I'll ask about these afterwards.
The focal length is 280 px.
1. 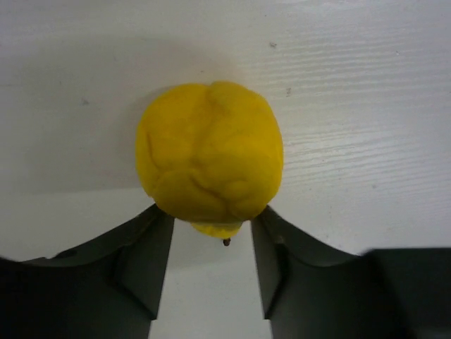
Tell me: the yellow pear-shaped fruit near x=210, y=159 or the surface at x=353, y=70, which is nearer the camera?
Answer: The yellow pear-shaped fruit near x=210, y=159
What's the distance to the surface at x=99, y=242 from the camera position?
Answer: Around 85 millimeters
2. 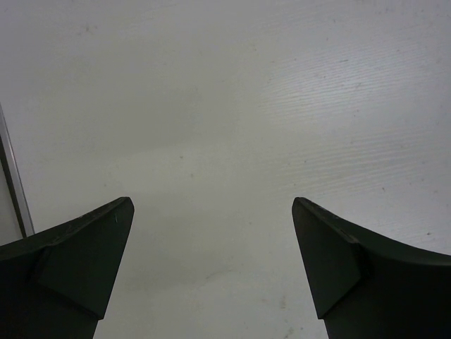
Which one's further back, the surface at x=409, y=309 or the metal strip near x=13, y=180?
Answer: The metal strip near x=13, y=180
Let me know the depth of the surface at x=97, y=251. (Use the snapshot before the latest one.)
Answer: Around 76 millimeters
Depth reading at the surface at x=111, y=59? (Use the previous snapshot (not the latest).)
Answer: Around 132 millimeters
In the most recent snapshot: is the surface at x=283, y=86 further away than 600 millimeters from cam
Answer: No
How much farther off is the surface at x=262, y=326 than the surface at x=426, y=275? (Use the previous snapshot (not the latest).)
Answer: Around 206 millimeters
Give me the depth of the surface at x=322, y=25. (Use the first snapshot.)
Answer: Around 132 millimeters
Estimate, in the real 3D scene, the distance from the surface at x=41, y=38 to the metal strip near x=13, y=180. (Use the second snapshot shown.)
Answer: Around 171 millimeters
